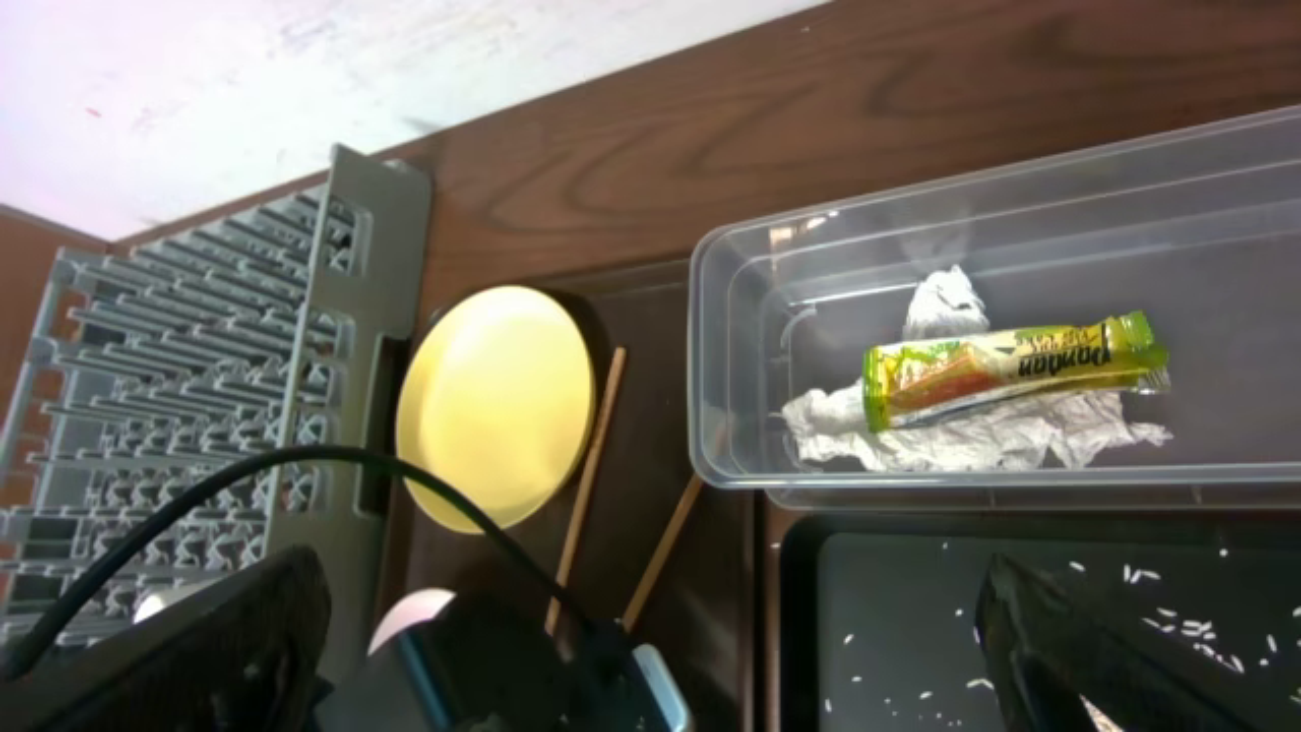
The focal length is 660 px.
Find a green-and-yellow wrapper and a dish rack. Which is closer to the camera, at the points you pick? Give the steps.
Green-and-yellow wrapper: at (946, 375), depth ≈ 33.4 cm
Dish rack: at (214, 342), depth ≈ 66.3 cm
Depths: 33.4 < 66.3
Closer to the camera: green-and-yellow wrapper
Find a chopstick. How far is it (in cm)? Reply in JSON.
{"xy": [621, 354], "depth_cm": 46.9}
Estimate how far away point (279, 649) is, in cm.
8.4
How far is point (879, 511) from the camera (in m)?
0.362
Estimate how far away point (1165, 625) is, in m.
0.293
